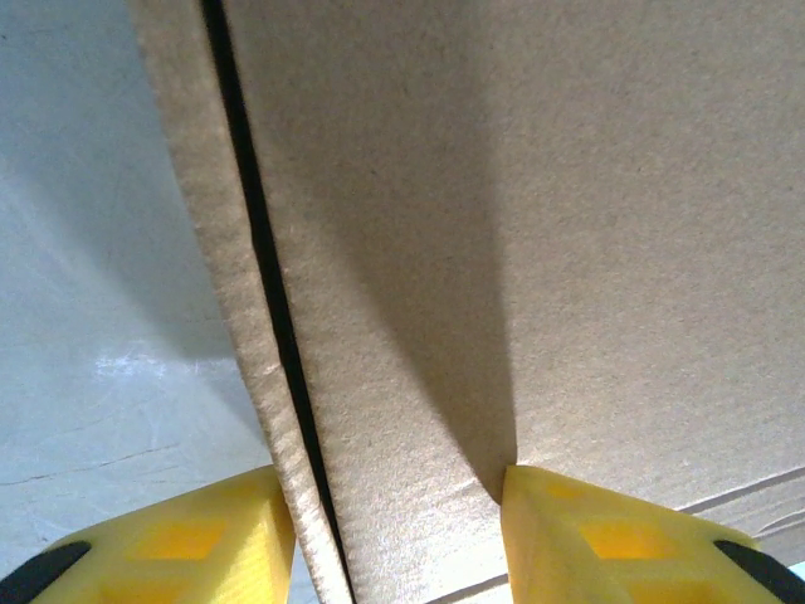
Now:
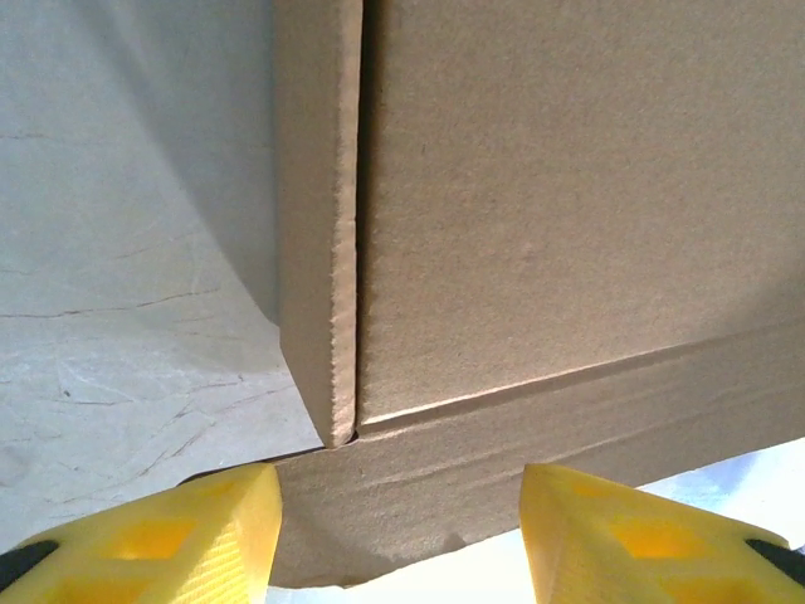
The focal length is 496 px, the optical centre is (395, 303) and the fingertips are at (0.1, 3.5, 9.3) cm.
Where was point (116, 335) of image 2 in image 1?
[83, 490]
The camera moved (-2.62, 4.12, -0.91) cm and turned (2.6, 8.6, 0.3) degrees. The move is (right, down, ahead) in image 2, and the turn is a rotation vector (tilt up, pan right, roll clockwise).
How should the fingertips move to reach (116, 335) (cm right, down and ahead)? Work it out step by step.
Same point in image 1: (83, 490)
Lens distortion: small
Corrected for the turn = (83, 490) rotated by (-2.6, -8.6, -0.3) degrees = (-40, 543)
Parallax in y = 543 - 335 = 208 px
Pixels from centre = 543 - 303 = 240 px
Depth = (focal length * move down - pixels from centre * move ahead) / parallax = (496 * 4.12 - 240 * (-0.91)) / 208 = (2043.52 - (-218.4)) / 208 = 2261.92 / 208 = 10.9 cm
Right of the camera = (x - centre x) * depth / focal length = (116 - 395) * 10.9 / 496 = -6.1 cm
Down from the camera = (y - centre y) * depth / focal length = (335 - 303) * 10.9 / 496 = 0.7 cm
From the fingertips = (right, down, depth) - fingertips = (-6.1, 0.7, 10.9) - (0.1, 3.5, 9.3) = (-6.2, -2.8, 1.6) cm
Would the fingertips close on that exact spot? no
